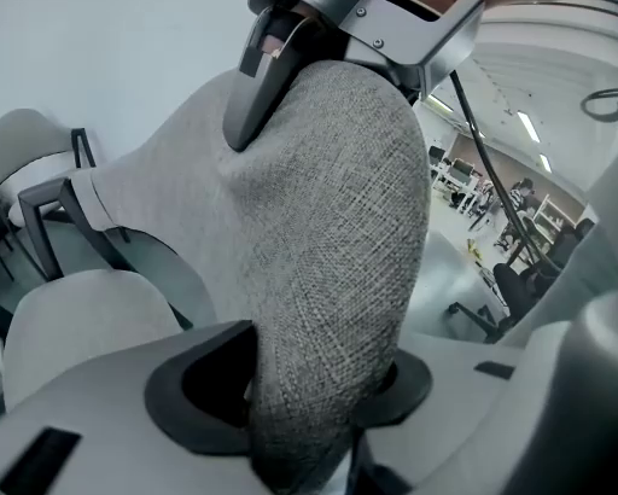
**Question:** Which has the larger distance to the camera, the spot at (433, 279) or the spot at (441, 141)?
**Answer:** the spot at (441, 141)

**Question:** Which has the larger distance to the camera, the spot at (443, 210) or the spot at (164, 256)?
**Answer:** the spot at (443, 210)

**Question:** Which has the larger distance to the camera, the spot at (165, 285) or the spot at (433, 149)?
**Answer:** the spot at (433, 149)

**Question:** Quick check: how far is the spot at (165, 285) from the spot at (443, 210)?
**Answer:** 5.09 metres

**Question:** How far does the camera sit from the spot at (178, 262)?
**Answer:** 0.78 metres

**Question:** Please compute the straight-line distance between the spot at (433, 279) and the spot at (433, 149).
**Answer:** 4.55 metres

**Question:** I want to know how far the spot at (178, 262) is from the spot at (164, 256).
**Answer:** 0.09 metres

